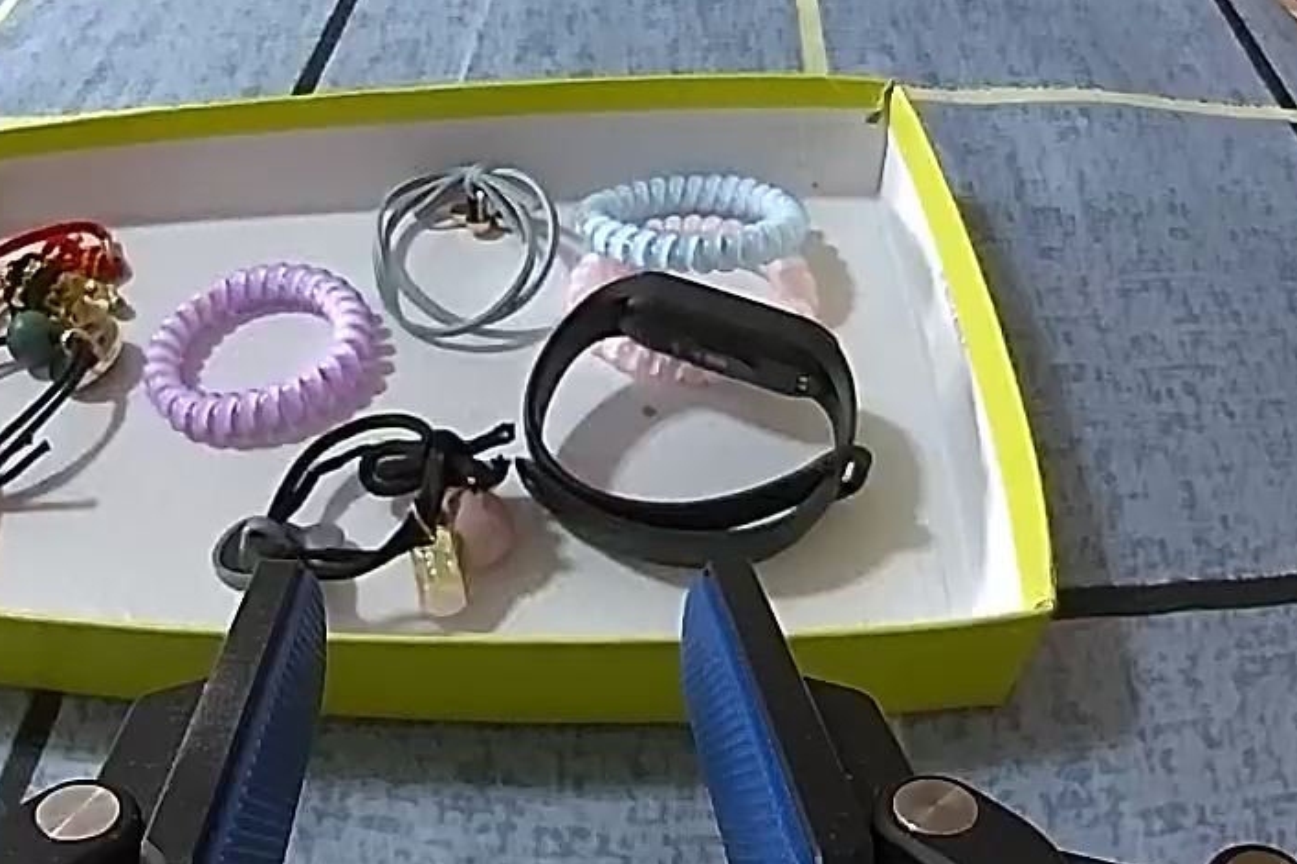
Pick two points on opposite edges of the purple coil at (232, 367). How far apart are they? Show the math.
Real size ≈ 5.4 cm
Edges: (151, 400), (374, 311)
Size in the image = √((374 - 151)² + (400 - 311)²) = 240 px
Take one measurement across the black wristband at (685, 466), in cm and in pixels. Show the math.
Real size ≈ 5.4 cm
Edges: (659, 563), (734, 295)
Size in the image = √((734 - 659)² + (563 - 295)²) = 278 px
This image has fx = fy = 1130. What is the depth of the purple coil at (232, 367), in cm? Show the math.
Depth = focal length · real size / size in the image = 1130 · 5.4 / 240 = 25.4 cm
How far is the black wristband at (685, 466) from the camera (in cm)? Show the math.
Depth = focal length · real size / size in the image = 1130 · 5.4 / 278 = 21.9 cm
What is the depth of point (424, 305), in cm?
26.1
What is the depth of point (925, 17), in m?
0.34
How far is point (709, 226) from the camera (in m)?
0.26
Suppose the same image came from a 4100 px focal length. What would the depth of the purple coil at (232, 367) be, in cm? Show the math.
Depth = focal length · real size / size in the image = 4100 · 5.4 / 240 = 92.2 cm
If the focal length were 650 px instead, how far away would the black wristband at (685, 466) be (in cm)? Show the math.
Depth = focal length · real size / size in the image = 650 · 5.4 / 278 = 12.6 cm
